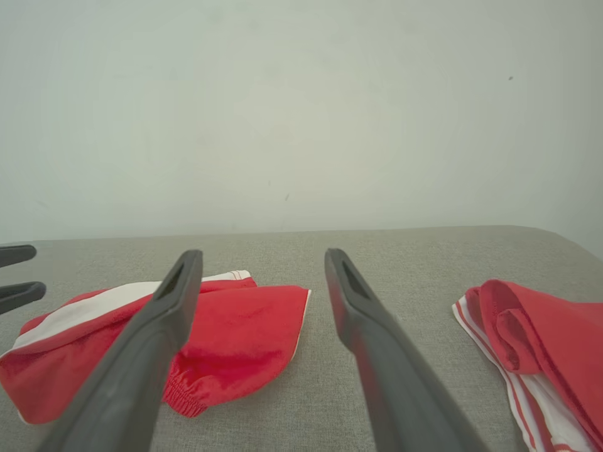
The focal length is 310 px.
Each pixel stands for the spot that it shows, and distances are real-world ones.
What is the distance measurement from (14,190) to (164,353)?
2.726 feet

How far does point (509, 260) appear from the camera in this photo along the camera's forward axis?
1.320 feet

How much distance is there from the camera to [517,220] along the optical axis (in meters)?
0.623

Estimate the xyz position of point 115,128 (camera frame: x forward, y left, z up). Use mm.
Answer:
(554, 356, 188)

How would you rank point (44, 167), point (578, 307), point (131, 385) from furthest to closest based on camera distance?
1. point (44, 167)
2. point (578, 307)
3. point (131, 385)

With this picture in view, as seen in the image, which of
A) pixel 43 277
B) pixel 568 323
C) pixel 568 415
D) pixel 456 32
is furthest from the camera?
pixel 456 32

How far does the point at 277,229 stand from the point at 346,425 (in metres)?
0.452

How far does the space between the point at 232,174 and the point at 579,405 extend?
544mm

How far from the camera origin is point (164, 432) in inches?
8.57

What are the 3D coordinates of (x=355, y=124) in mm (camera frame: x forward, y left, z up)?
(544, -93, 177)

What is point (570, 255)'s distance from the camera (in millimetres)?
424

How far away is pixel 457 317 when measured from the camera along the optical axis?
30.4 centimetres

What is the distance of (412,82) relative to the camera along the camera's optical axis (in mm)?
512

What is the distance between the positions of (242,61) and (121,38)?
0.693 ft

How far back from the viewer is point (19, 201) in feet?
2.083

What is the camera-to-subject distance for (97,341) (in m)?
0.224

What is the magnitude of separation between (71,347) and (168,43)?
48.7cm

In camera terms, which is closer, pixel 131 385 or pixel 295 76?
pixel 131 385

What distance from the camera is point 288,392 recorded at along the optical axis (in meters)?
0.245

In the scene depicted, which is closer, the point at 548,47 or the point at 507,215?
the point at 548,47

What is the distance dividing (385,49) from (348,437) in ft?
1.696

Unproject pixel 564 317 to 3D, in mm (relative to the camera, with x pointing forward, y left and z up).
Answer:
(243, -198, -69)

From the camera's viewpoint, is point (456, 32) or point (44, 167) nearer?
point (456, 32)
